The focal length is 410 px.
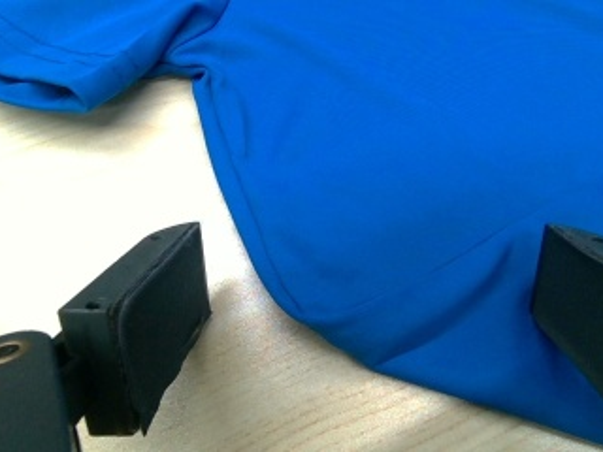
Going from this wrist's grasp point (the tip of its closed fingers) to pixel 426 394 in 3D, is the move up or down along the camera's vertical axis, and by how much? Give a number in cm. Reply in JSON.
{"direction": "down", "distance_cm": 2.9}

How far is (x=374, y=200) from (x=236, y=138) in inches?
1.96

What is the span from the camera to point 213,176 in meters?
0.126

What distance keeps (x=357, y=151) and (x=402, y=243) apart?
3.2 cm

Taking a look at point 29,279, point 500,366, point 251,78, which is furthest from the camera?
point 251,78

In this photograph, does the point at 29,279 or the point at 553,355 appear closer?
the point at 553,355

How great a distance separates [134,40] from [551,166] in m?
0.136

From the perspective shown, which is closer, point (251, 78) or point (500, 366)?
point (500, 366)

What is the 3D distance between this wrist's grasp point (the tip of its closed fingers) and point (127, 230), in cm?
6.8

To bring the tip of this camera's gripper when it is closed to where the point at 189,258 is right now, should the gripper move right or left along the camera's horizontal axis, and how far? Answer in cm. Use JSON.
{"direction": "left", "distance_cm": 4.2}

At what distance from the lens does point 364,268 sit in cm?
9.6

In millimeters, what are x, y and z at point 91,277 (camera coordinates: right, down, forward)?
(-55, 14, 113)

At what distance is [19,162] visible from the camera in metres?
0.133

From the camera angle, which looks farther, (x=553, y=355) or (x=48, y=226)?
(x=48, y=226)

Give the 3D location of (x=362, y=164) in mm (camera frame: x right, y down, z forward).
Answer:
(17, -17, 111)

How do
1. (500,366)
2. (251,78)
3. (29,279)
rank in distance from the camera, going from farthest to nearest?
1. (251,78)
2. (29,279)
3. (500,366)

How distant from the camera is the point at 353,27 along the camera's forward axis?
151mm

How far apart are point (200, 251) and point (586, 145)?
0.118 metres

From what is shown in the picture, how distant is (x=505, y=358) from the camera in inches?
3.24

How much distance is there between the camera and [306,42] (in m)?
0.149

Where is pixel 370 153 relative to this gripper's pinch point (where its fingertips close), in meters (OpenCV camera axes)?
(0.001, -0.028, 0.001)

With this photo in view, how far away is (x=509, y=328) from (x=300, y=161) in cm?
6.7

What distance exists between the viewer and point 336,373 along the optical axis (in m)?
0.096

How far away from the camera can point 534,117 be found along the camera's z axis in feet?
0.399

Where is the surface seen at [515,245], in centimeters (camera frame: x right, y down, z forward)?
(5.2, 0.5, 9.5)

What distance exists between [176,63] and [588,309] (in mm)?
142

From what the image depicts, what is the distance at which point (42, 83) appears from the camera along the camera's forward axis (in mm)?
135
